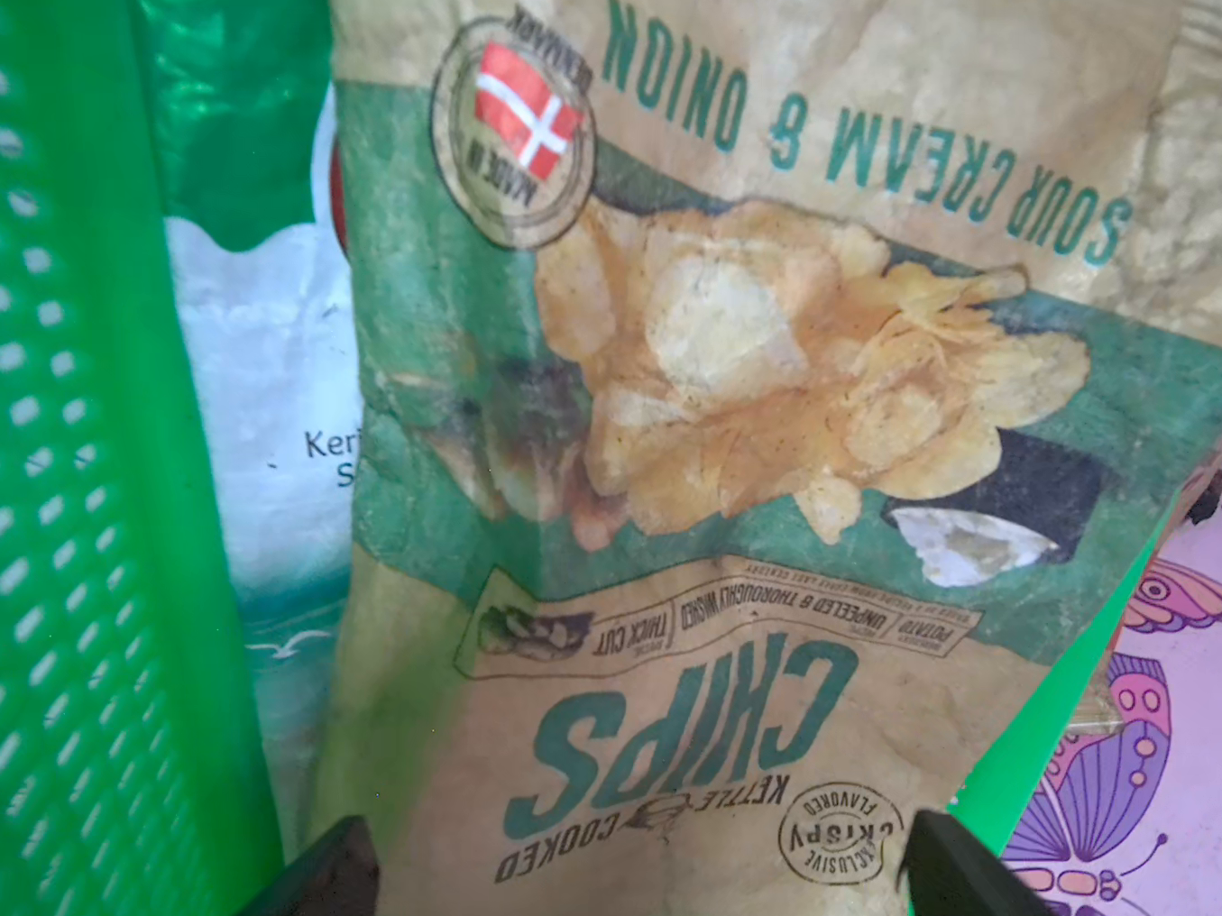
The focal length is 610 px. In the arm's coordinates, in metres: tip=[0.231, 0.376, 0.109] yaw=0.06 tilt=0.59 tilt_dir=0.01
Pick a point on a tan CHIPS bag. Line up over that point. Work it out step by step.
Tan CHIPS bag: pixel (839, 279)
Going straight down, the gripper lands at: (537, 683)
Error right in the picture ≈ 0.060 m
Error up in the picture ≈ 0.072 m
Picture right, in the arm's axes = (cos(yaw), sin(yaw)) = (cos(0.06), sin(0.06)) = (0.998, 0.060)
Picture up, in the arm's axes = (-sin(yaw), cos(yaw)) = (-0.060, 0.998)
Move = error right × picture right + error up × picture up = 0.060 × (0.998, 0.060) + 0.072 × (-0.060, 0.998) = (0.056, 0.075) m
New position = tip + move = (0.231, 0.376) + (0.056, 0.075) = (0.287, 0.451) m
Distance to move = √(0.056² + 0.075²) = 0.094 m
Lined up already (within 0.02 m)? 0.094 ≥ 0.02, so no
